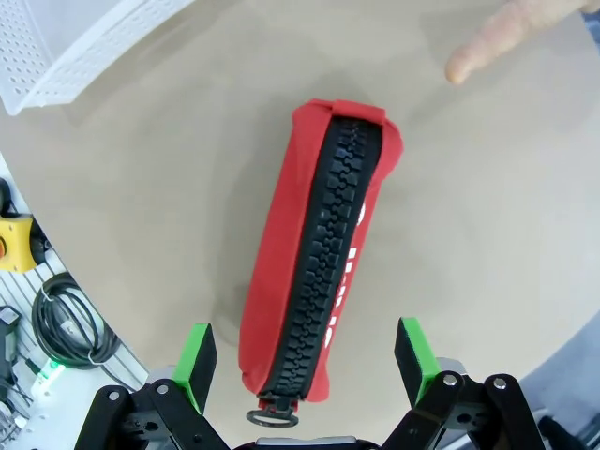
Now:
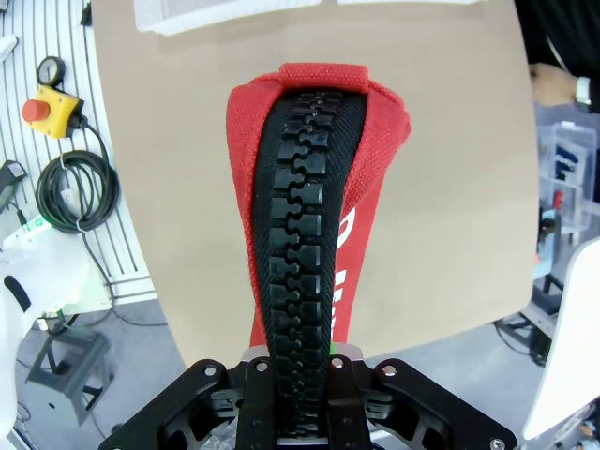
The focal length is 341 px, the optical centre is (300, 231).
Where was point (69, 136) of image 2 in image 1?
[43, 261]
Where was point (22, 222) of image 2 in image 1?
[36, 371]
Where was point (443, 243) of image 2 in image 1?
[548, 228]
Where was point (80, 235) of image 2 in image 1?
[99, 369]
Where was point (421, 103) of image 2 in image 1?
[456, 46]
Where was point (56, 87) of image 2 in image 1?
[8, 212]
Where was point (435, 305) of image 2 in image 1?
[555, 306]
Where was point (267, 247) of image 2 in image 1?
on the gripper
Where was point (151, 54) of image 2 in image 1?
[62, 136]
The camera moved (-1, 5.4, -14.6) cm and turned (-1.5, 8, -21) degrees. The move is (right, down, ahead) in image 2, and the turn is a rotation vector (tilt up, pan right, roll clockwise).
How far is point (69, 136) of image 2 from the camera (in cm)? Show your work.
In image 1: (43, 261)
Lens distortion: too large to triangulate
Depth ≈ 48.3 cm
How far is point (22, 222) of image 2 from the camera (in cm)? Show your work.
In image 1: (36, 371)
Lens distortion: too large to triangulate
Depth ≈ 46.7 cm
